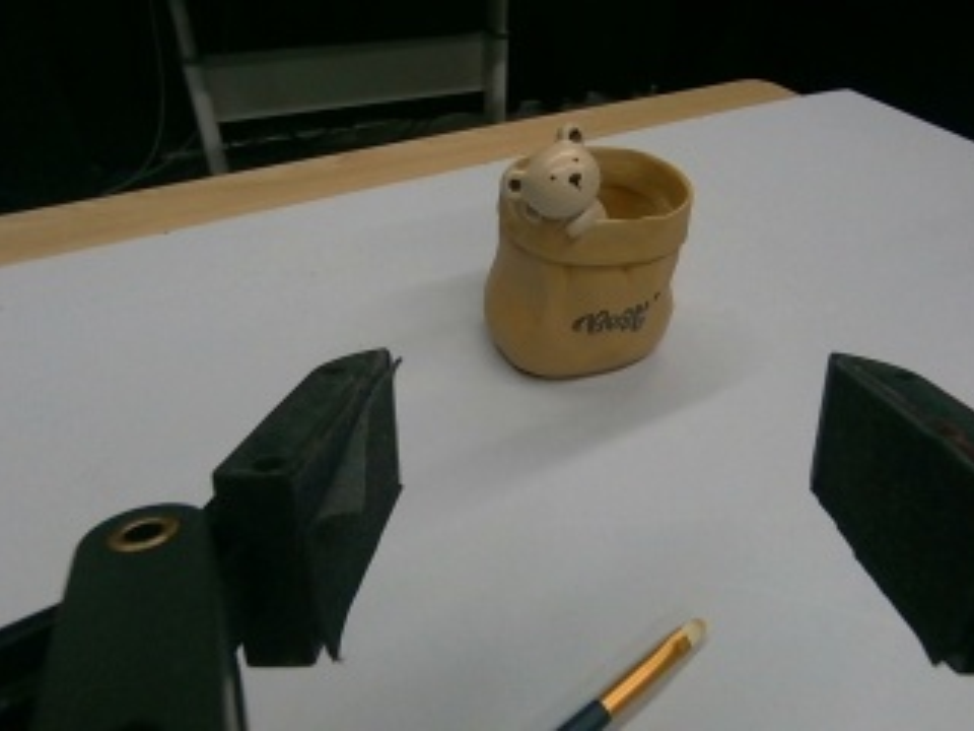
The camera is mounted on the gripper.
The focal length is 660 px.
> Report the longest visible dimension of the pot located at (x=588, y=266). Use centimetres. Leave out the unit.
10.5
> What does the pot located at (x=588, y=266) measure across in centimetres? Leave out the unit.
7.2
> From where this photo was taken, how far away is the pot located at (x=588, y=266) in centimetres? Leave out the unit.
25.4
